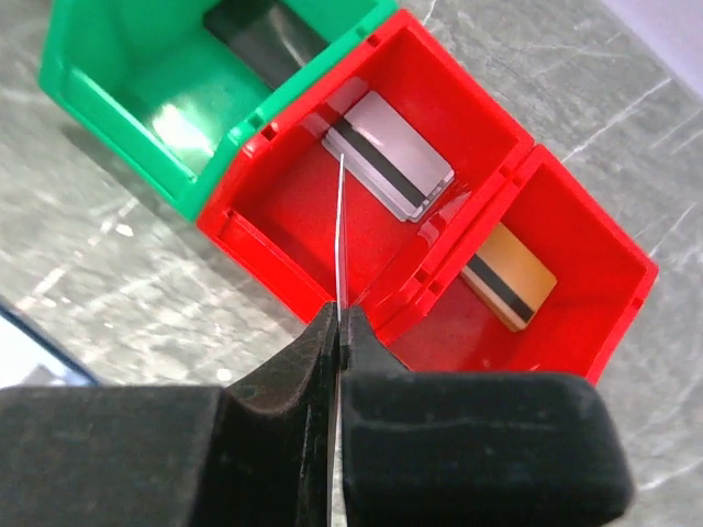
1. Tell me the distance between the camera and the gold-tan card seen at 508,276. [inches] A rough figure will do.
13 inches
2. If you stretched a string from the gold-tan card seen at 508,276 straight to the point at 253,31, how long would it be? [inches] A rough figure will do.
10 inches
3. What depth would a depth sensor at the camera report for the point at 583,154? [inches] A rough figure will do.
15 inches
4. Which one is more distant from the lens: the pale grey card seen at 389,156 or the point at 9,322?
the pale grey card seen at 389,156
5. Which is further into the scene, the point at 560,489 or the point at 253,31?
the point at 253,31
